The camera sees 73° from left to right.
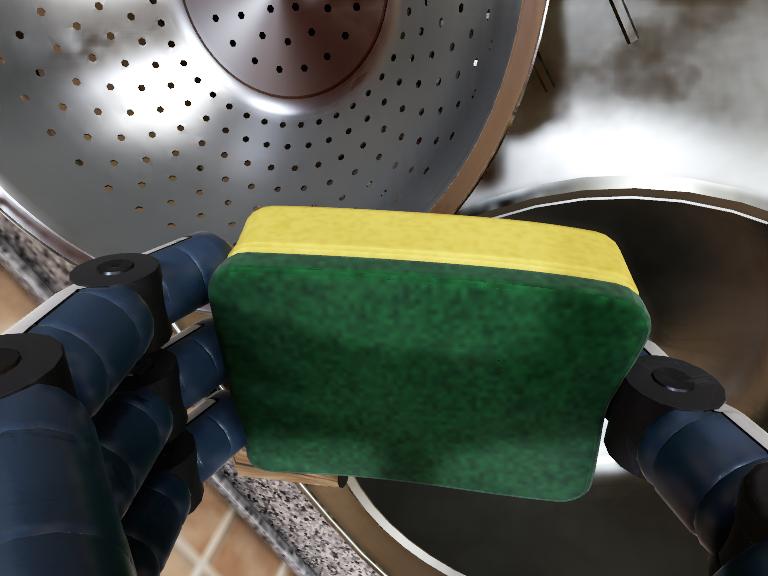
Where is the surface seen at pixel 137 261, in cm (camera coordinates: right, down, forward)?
(-4.9, -0.5, 10.4)

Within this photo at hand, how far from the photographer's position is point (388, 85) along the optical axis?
0.245 m

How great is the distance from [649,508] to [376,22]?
0.496 meters

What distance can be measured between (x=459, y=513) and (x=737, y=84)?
1.381 ft

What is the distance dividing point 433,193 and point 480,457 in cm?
9.1

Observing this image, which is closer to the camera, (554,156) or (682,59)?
(682,59)

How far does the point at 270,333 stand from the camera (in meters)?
0.113

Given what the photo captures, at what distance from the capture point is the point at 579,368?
10.9 centimetres

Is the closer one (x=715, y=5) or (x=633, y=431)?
(x=633, y=431)

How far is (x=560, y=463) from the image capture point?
12.5 cm

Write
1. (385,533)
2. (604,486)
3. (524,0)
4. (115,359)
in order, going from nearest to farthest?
(115,359) → (524,0) → (385,533) → (604,486)

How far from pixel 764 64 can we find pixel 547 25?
0.316ft

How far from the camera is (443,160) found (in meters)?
0.191

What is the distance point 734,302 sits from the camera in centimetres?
44.3

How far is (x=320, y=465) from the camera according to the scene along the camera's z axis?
0.451ft

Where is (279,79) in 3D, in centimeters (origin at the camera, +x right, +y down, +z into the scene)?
(-5.4, -10.7, 26.8)

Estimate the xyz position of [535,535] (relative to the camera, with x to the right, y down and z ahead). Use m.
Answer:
(0.147, 0.241, 0.508)

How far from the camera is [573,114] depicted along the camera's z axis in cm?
26.0

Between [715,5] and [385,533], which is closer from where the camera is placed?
[715,5]

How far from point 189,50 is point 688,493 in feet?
0.928

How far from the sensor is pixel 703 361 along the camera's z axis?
47.6cm

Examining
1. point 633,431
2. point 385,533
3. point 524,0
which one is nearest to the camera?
point 633,431

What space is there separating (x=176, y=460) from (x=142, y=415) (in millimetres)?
23
